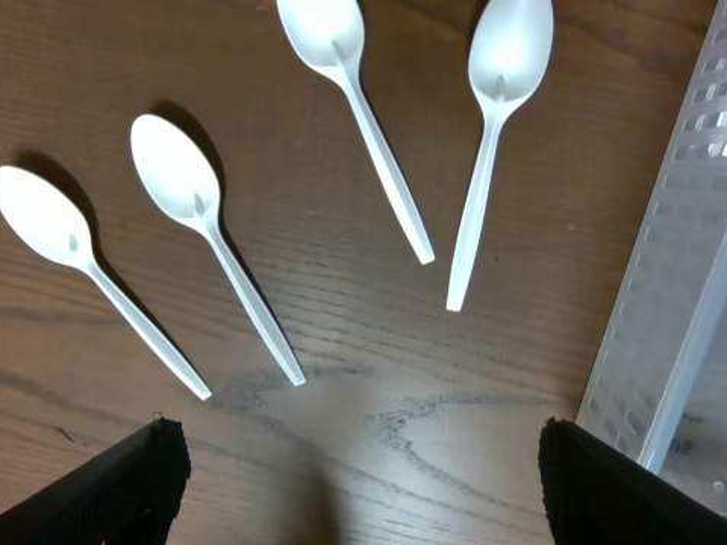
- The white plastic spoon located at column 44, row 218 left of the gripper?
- Yes.
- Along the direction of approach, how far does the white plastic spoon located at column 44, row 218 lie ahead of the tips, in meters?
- 0.183 m.
